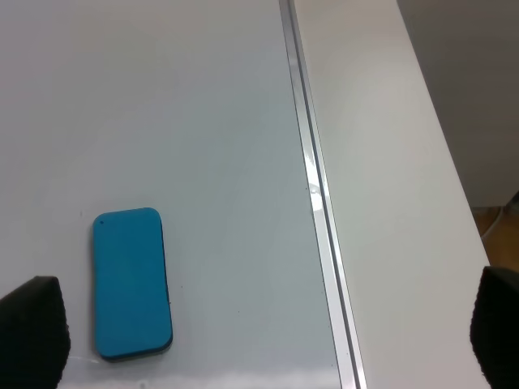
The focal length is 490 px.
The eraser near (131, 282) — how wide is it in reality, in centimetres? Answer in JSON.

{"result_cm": 5.5}

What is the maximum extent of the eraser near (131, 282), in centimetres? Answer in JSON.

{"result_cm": 12.0}

